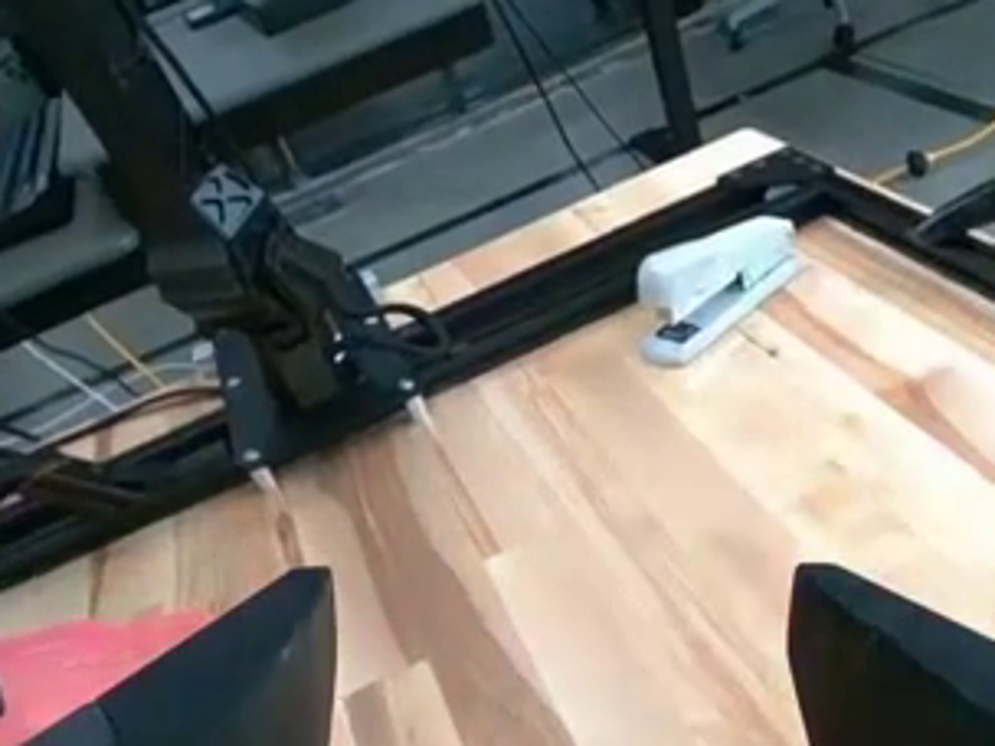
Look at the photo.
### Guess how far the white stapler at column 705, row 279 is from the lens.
The white stapler at column 705, row 279 sits about 0.646m away.

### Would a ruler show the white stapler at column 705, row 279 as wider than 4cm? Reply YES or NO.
YES

